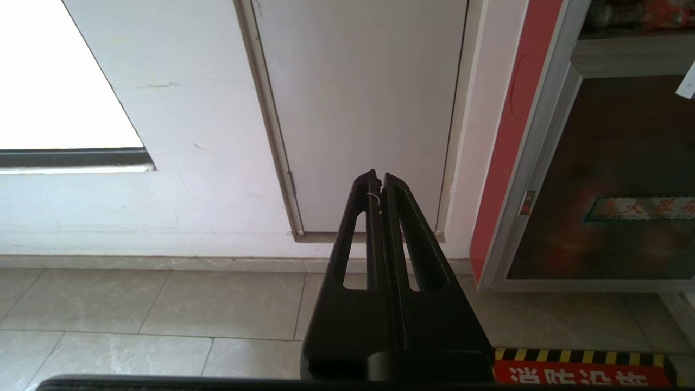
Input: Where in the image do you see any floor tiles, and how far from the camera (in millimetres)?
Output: (163, 303), 1401 mm
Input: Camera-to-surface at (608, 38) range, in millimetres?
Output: 640 mm
